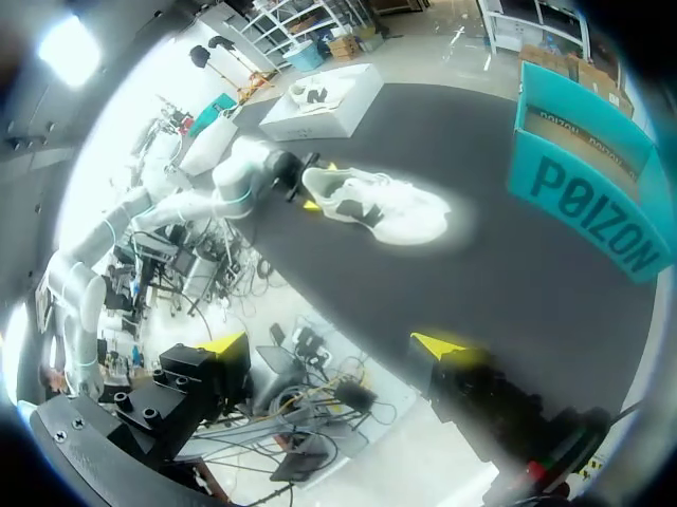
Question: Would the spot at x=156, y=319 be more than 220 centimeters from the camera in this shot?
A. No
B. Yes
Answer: B

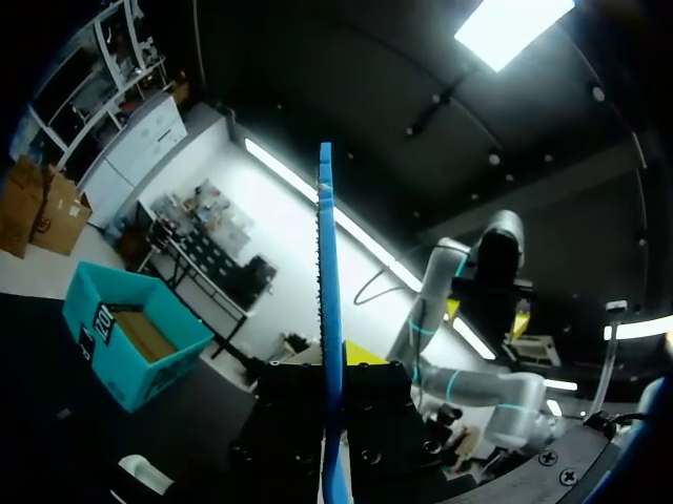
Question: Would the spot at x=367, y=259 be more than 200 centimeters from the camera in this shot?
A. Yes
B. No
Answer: A

